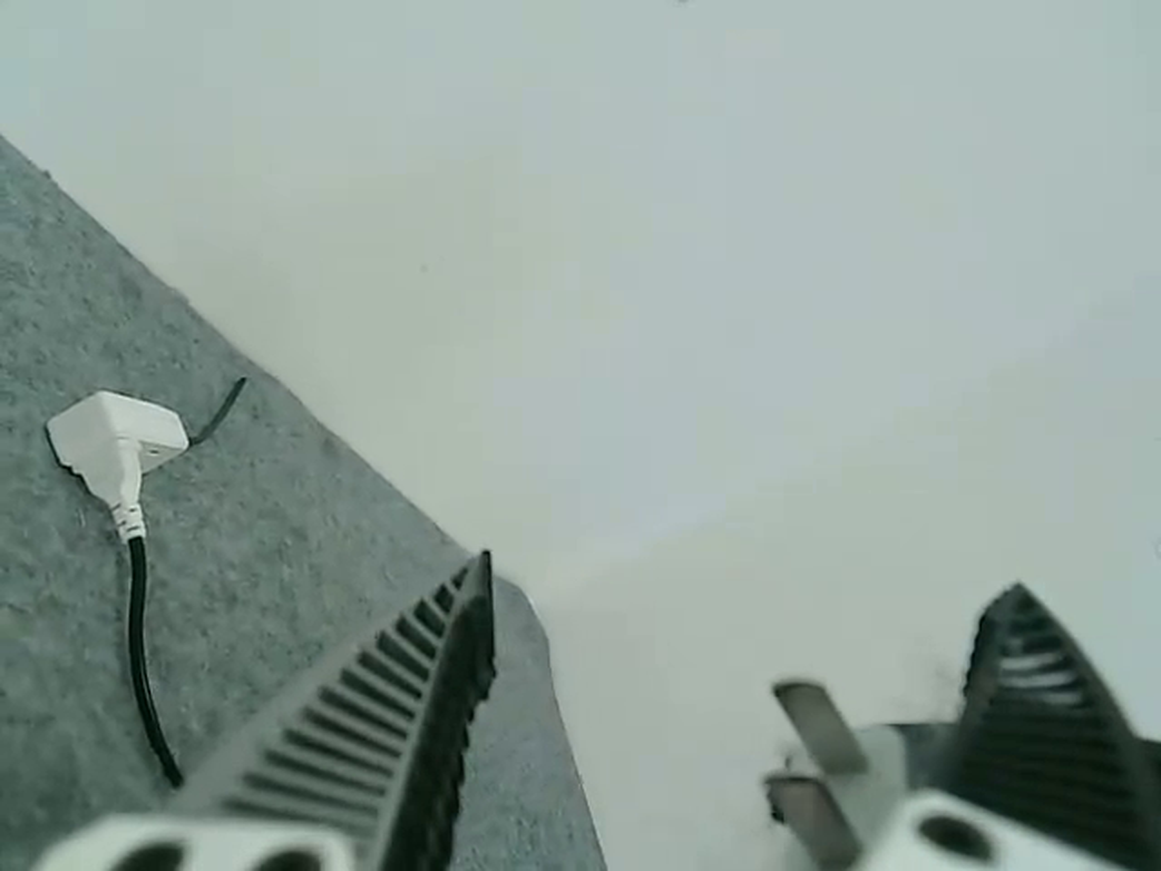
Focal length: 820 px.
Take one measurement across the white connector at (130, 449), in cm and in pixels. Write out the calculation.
Real size ≈ 4.8 cm
Edges: (87, 485), (175, 414)
Apparent size = sqrt((175 - 87)^2 + (485 - 414)^2) = 113 px
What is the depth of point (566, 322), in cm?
57.1
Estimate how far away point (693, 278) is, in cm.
57.2
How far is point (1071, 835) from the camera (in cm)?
6.9
